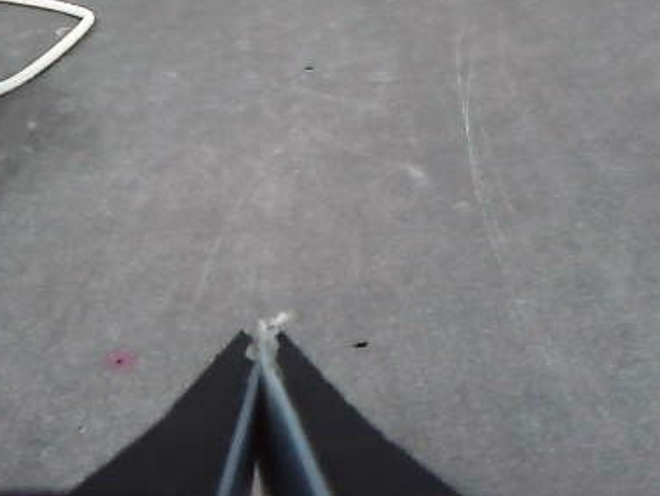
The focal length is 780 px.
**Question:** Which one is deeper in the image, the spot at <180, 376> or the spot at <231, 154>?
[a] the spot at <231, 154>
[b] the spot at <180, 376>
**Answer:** [a] the spot at <231, 154>

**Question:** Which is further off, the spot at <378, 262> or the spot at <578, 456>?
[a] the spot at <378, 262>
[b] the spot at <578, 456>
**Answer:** [a] the spot at <378, 262>

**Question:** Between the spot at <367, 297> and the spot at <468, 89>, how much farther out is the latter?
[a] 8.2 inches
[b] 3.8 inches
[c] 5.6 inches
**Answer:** [c] 5.6 inches

